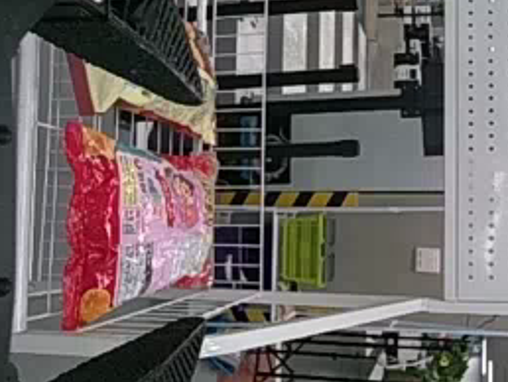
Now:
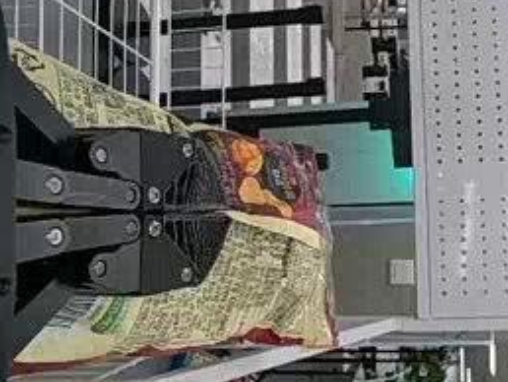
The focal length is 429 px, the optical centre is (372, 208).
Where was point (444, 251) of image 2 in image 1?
[471, 236]
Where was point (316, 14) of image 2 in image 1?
[349, 1]
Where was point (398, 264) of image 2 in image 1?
[424, 252]
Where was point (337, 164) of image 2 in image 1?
[368, 151]
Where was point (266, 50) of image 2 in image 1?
[299, 36]
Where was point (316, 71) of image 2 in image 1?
[347, 58]
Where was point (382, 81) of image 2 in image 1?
[414, 69]
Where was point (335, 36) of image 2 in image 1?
[368, 22]
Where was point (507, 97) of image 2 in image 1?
out of view
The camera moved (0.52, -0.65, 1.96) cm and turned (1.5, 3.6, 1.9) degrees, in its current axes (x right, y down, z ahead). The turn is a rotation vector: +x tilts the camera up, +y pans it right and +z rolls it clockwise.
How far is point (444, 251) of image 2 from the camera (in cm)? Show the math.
Same point in image 1: (471, 236)
Lens distortion: small
Corrected for the turn = (471, 236) rotated by (-1.5, -3.6, -1.9) degrees = (444, 244)
Parallax in y = 244 - 251 = -7 px, too small to triangulate
Depth ≈ 53.7 cm
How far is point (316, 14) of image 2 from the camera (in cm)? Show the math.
Same point in image 1: (349, 1)
Lens distortion: small
Corrected for the turn = (349, 1) rotated by (-1.5, -3.6, -1.9) degrees = (316, 15)
Parallax in y = 15 - 14 = 1 px, too small to triangulate
Depth ≈ 176.2 cm
